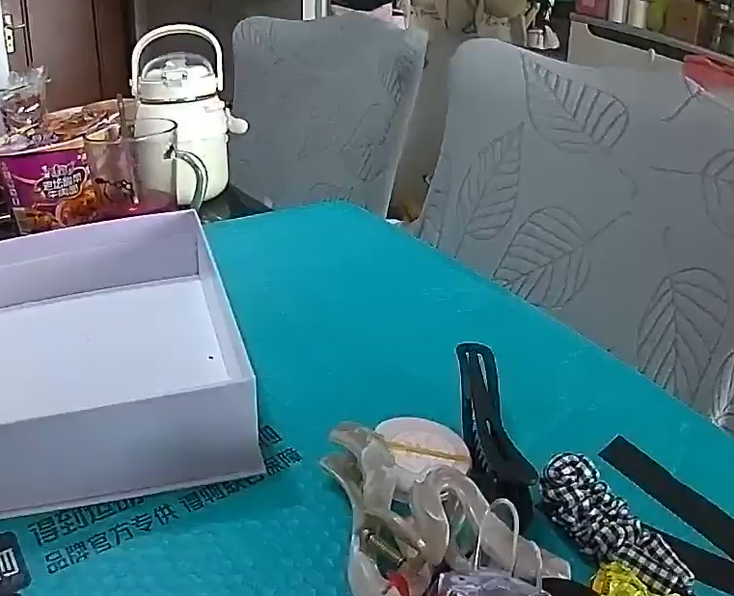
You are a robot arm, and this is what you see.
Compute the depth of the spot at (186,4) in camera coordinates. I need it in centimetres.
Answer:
Estimated at 295.6 cm.
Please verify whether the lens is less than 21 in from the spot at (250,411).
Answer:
Yes
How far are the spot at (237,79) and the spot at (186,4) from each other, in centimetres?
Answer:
Looks like 244.0 cm.
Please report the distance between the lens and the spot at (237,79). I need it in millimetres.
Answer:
Looks like 1017 mm.
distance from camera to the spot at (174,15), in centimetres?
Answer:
Estimated at 310.0 cm.
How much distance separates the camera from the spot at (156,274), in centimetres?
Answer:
I'd estimate 43.7 cm.
